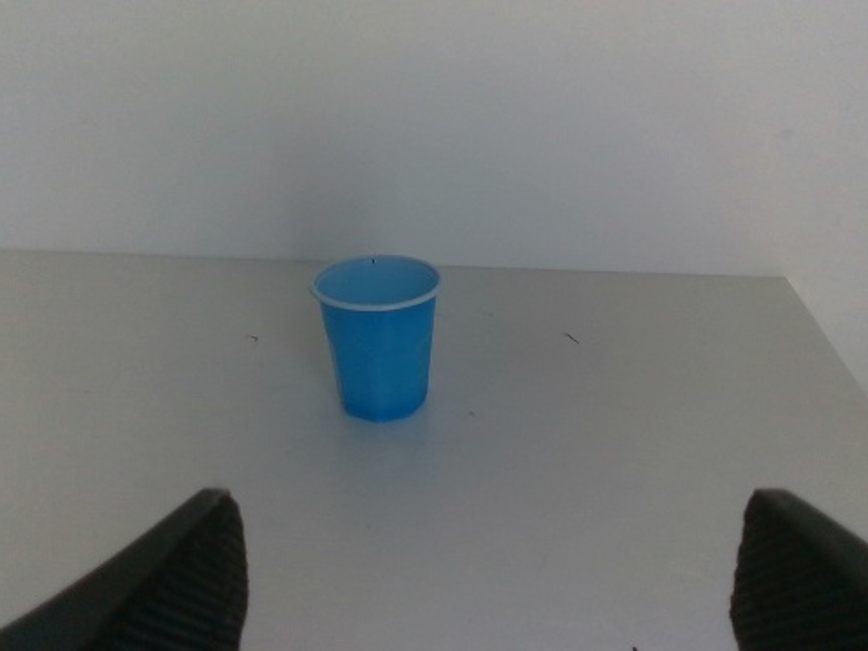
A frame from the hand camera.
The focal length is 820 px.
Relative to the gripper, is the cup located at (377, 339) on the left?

yes

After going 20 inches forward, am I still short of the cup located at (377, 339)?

no

